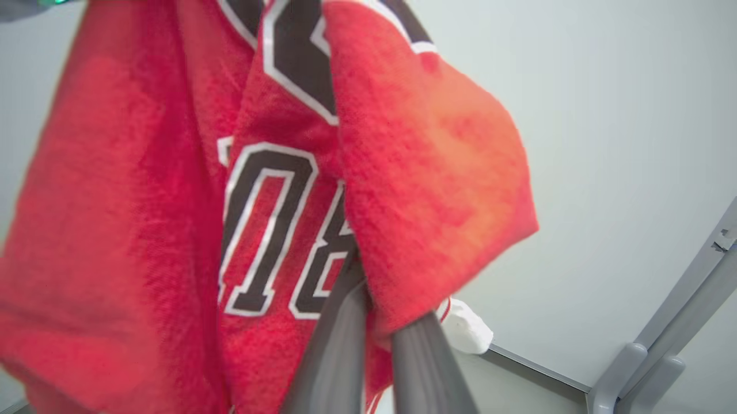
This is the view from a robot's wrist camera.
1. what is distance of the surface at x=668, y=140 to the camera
Looks like 17.0 inches.
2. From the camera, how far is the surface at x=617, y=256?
20.2 inches, roughly.
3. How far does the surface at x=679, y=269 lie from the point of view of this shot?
About 18.7 inches.
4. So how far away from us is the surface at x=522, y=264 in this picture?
Looks like 23.6 inches.
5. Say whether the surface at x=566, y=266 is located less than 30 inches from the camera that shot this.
yes
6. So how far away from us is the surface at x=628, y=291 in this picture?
20.5 inches from the camera.
